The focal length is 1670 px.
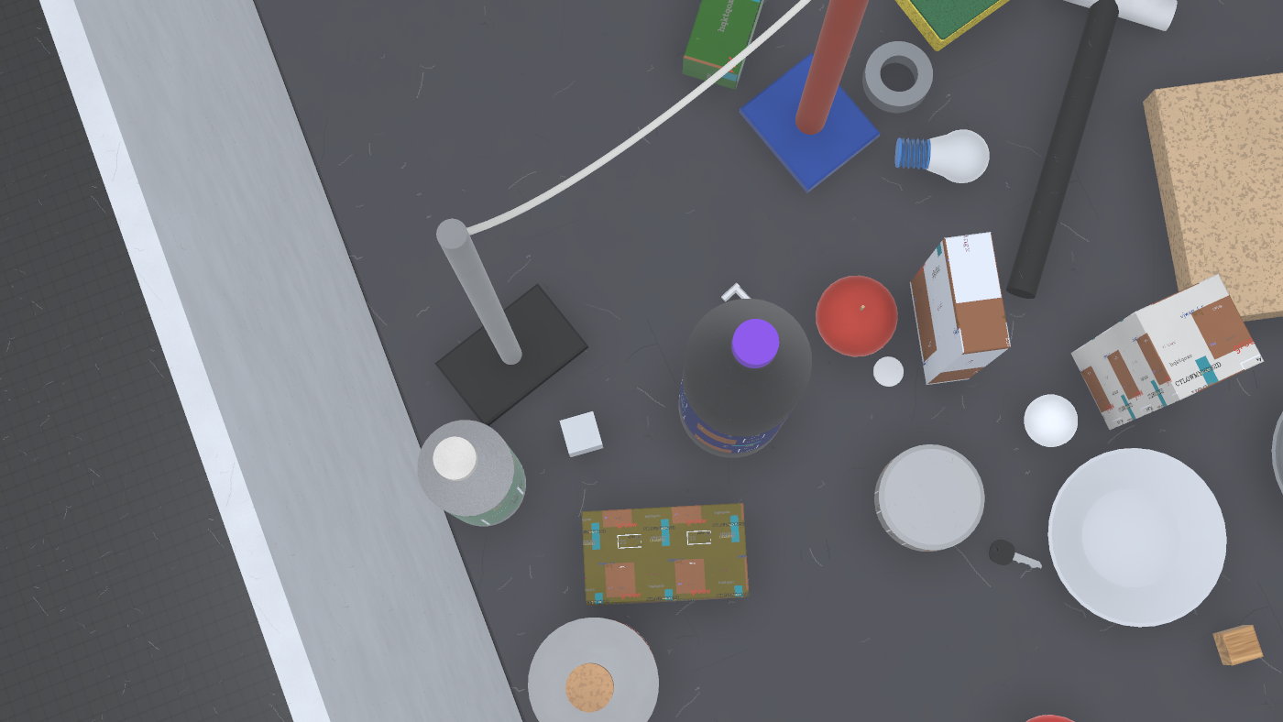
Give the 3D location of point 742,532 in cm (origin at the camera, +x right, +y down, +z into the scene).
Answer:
(7.8, 13.3, 129.2)

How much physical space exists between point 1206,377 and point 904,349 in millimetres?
269

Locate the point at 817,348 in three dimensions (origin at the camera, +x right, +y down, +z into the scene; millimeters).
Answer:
(147, -10, 1392)

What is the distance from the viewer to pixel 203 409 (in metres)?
1.005

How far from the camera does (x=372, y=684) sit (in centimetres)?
116.2

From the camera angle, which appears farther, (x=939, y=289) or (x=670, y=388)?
(x=670, y=388)

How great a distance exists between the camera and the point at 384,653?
126.4cm

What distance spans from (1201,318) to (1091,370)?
0.534ft

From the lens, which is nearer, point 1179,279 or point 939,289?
point 939,289

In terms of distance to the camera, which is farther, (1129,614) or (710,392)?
(1129,614)

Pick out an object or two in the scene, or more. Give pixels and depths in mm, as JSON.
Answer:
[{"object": "key", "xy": [1009, 554], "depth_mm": 1361}, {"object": "bottle", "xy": [471, 473], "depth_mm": 1170}]

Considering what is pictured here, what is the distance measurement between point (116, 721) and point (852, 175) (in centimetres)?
128.6

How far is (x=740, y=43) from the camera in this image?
1389mm

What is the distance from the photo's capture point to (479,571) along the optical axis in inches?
53.70

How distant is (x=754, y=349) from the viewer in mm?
1077

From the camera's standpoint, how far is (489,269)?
1403 millimetres

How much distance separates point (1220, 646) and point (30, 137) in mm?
1681

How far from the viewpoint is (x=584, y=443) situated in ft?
4.435
